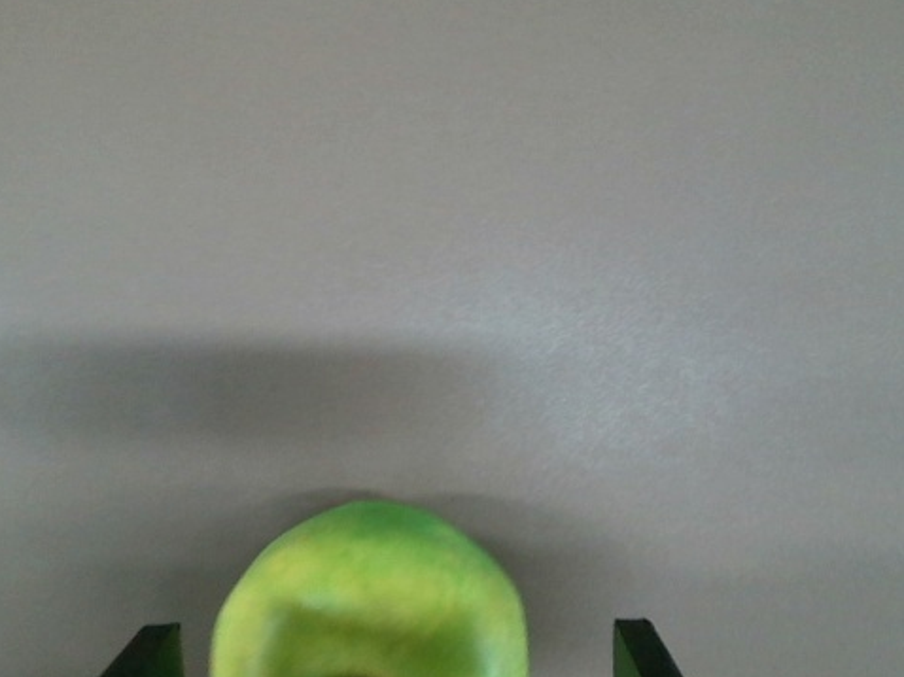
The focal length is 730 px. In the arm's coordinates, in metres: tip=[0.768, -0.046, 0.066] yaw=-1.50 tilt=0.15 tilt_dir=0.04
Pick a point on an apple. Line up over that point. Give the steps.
Apple: at (371, 670)
Going straight down, the gripper lands at: (399, 633)
Gap right in the image ≈ -0.007 m
Gap up in the image ≈ -0.009 m
Image right, in the arm's axes = (cos(yaw), sin(yaw)) = (cos(-1.50), sin(-1.50)) = (0.071, -0.997)
Image up, in the arm's axes = (-sin(yaw), cos(yaw)) = (0.997, 0.071)
Move = gap right · image right + gap up · image up = -0.007 · (0.071, -0.997) + (-0.009) · (0.997, 0.071) = (-0.009, 0.006) m
Target = tip + move = (0.768, -0.046) + (-0.009, 0.006) = (0.759, -0.040) m
Length of the move = √((-0.009)² + 0.006²) = 0.011 m
Lined up before moving (within 0.02 m)? 0.011 < 0.02, so yes
